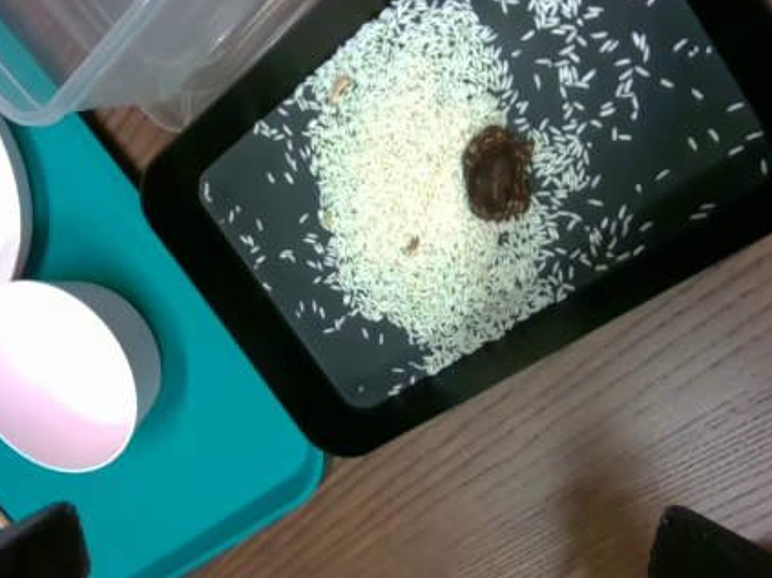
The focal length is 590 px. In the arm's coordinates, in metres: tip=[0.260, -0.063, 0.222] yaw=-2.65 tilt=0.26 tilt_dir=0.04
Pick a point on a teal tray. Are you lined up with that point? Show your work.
Teal tray: at (218, 467)
Where the gripper would land: (471, 255)
Gap right in the picture ≈ -0.157 m
Gap up in the picture ≈ -0.152 m
Picture right, in the arm's axes = (cos(yaw), sin(yaw)) = (cos(-2.65), sin(-2.65)) = (-0.882, -0.472)
Picture up, in the arm's axes = (-sin(yaw), cos(yaw)) = (0.472, -0.882)
Move = gap right * picture right + gap up * picture up = -0.157 * (-0.882, -0.472) + (-0.152) * (0.472, -0.882) = (0.067, 0.208) m
Target = tip + move = (0.260, -0.063) + (0.067, 0.208) = (0.327, 0.145) m
Length of the move = sqrt(0.067^2 + 0.208^2) = 0.219 m
Lined up (within 0.02 m)? 0.219 >= 0.02, so no
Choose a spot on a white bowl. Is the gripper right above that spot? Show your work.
White bowl: at (61, 352)
Where the gripper would land: (471, 255)
Gap right in the picture ≈ -0.259 m
Gap up in the picture ≈ -0.077 m
Picture right, in the arm's axes = (cos(yaw), sin(yaw)) = (cos(-2.65), sin(-2.65)) = (-0.882, -0.472)
Picture up, in the arm's axes = (-sin(yaw), cos(yaw)) = (0.472, -0.882)
Move = gap right * picture right + gap up * picture up = -0.259 * (-0.882, -0.472) + (-0.077) * (0.472, -0.882) = (0.192, 0.190) m
Target = tip + move = (0.260, -0.063) + (0.192, 0.190) = (0.452, 0.127) m
Length of the move = sqrt(0.192^2 + 0.190^2) = 0.270 m
Lined up (within 0.02 m)? 0.270 >= 0.02, so no
